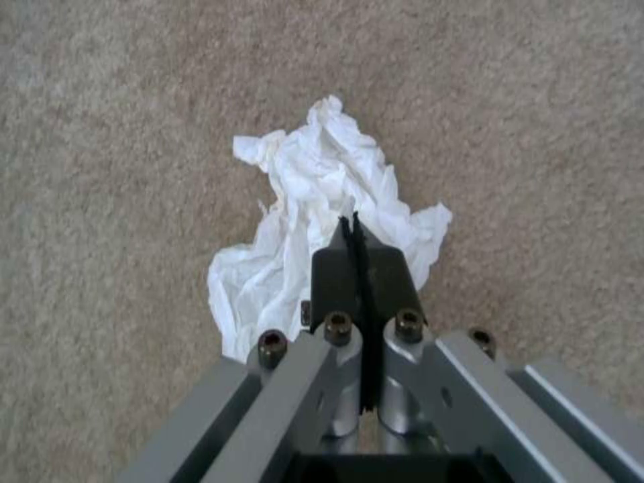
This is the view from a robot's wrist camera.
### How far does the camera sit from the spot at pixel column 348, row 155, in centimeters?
Estimated at 14.3 cm.

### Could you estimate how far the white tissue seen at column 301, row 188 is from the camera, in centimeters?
Maybe 14.7 cm.

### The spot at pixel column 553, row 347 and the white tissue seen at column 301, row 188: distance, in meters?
Somewhere around 0.113 m.

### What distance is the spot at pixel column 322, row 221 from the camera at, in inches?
About 5.6 in.

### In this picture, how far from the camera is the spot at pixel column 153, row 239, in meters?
Approximately 0.176 m.

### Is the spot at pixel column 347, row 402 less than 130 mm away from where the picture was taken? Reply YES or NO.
YES

